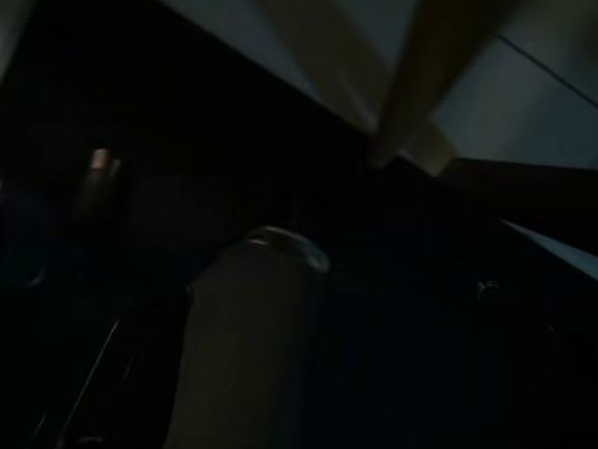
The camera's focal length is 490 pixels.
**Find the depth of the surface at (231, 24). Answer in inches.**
23 inches.

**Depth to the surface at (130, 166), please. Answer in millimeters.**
598 millimeters.

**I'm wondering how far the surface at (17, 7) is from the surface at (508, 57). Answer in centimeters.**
58 centimeters.

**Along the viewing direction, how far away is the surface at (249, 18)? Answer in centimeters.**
58 centimeters.

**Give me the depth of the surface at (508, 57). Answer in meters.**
0.57 meters.

